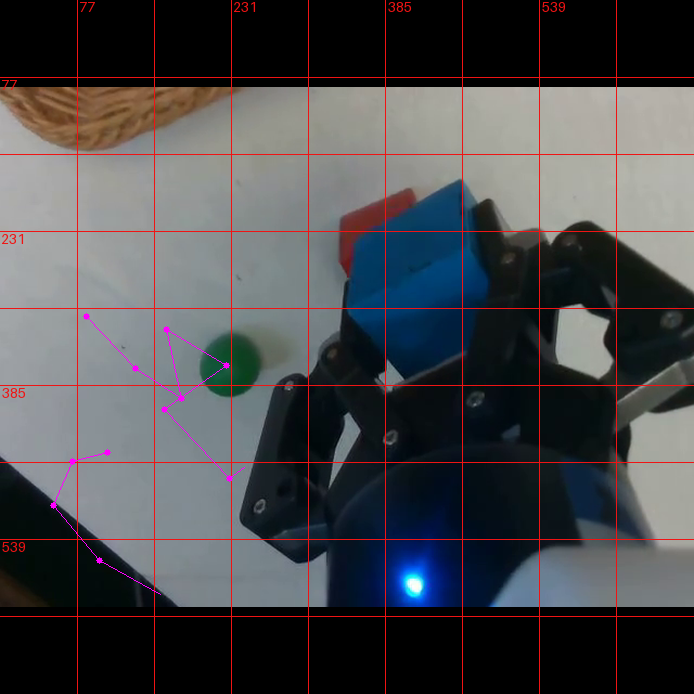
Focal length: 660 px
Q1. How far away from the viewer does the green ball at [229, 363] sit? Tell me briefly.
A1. I'd say 0.456 m.

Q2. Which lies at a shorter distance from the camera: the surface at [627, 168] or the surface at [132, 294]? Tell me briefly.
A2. That's the surface at [627, 168].

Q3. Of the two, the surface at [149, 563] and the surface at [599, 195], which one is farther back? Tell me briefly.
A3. The surface at [149, 563] is the farther one.

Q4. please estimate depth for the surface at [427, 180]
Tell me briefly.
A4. The camera is 0.401 m from the surface at [427, 180].

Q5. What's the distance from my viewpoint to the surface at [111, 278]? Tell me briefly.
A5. Approximately 0.453 m.

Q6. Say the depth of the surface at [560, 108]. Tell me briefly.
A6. Approximately 0.372 m.

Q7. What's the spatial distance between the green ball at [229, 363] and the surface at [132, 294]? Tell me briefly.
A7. roughly 0.084 m

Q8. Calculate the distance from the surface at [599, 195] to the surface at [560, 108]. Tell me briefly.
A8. Approximately 0.064 m.

